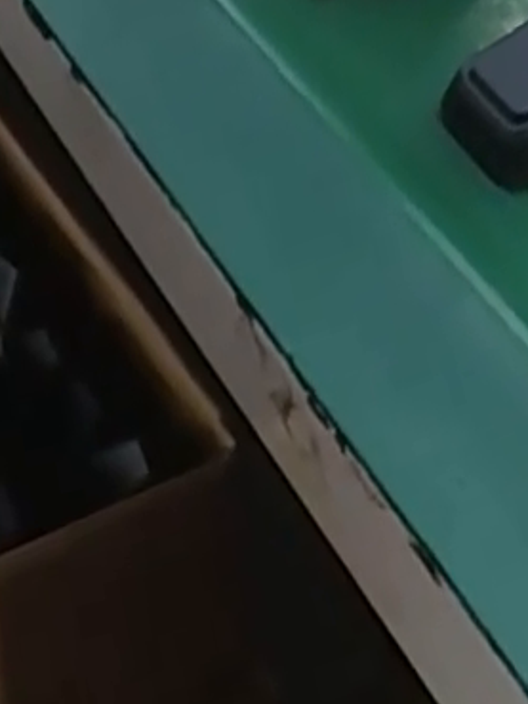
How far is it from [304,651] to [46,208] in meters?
0.310

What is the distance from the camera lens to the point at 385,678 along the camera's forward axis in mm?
760

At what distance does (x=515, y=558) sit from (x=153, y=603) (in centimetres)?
44.5

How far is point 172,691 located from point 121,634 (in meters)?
0.064

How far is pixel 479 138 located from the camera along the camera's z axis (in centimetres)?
33.9

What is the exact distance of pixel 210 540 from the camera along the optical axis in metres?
0.679

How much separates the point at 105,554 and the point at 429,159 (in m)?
0.364

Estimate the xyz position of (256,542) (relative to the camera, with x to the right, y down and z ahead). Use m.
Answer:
(-0.005, 0.108, 0.690)

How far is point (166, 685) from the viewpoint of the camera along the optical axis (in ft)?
2.378

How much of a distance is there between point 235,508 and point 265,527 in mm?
25

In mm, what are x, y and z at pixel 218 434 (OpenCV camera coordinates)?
(-25, 44, 653)

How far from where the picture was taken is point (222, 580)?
2.294 ft

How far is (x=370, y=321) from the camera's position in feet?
1.051

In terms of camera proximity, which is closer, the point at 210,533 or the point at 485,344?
the point at 485,344

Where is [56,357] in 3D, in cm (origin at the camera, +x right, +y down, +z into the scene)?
(-12.1, 0.3, 68.6)

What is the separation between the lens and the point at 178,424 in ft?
2.150

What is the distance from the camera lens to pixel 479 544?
0.271m

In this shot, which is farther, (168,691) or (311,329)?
(168,691)

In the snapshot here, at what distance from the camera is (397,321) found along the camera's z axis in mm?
320

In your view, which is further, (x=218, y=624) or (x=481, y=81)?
(x=218, y=624)

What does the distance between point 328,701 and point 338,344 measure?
49.3 cm
